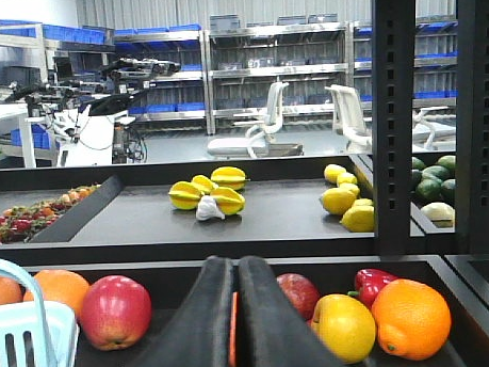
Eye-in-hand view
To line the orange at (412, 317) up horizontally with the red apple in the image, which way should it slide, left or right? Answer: left
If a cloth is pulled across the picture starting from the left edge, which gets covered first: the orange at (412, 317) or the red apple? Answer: the red apple
